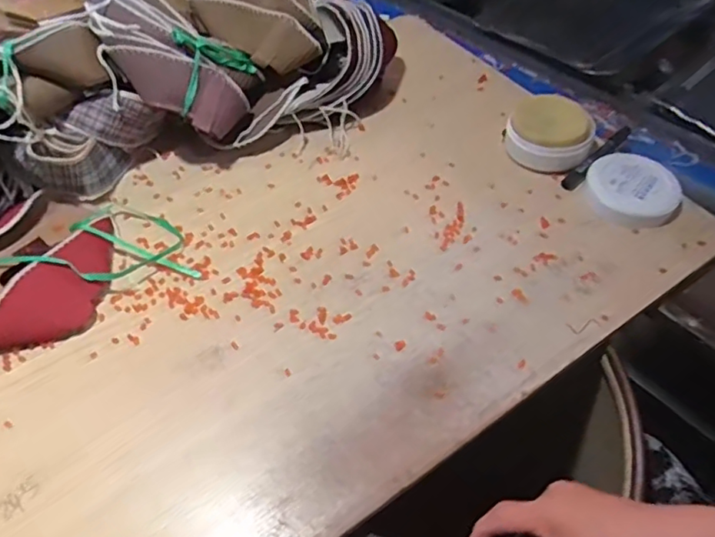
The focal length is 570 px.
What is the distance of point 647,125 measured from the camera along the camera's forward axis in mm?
781

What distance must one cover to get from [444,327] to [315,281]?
144 millimetres

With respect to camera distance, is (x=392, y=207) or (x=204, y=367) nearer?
(x=204, y=367)

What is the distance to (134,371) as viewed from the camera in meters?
0.547

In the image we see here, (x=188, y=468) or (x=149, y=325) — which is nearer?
(x=188, y=468)

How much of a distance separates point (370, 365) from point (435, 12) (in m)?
0.778

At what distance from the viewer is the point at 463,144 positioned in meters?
0.741

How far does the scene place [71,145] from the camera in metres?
0.637

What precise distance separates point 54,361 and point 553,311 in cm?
50.0

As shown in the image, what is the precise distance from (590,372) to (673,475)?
139mm

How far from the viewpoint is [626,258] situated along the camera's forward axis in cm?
61.5

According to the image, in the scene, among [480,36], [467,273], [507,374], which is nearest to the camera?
[507,374]

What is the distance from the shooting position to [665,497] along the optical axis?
56.5 cm

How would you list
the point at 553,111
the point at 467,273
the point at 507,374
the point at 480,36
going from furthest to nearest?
the point at 480,36
the point at 553,111
the point at 467,273
the point at 507,374

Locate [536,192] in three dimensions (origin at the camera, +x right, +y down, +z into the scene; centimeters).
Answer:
(21.4, -9.0, 67.5)

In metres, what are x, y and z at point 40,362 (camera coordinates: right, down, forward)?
(-0.312, 0.093, 0.556)

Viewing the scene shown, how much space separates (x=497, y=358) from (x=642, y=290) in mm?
179

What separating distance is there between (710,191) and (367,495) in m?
0.553

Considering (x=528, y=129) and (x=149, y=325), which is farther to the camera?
(x=528, y=129)

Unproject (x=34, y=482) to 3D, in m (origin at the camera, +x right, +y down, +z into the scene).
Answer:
(-0.279, 0.185, 0.489)

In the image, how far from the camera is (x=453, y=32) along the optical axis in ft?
3.334

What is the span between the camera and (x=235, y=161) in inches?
28.35

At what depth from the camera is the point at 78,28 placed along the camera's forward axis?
626 millimetres
